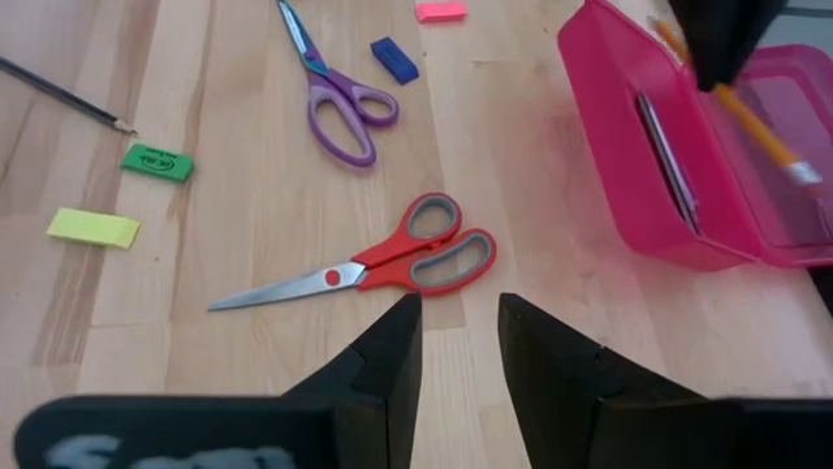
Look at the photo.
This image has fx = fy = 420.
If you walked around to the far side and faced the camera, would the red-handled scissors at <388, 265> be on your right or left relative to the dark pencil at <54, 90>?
Left
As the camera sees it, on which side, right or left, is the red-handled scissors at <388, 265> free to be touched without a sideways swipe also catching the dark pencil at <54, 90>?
Right
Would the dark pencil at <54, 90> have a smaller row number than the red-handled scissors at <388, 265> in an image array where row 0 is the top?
Yes
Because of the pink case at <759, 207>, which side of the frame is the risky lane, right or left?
Right
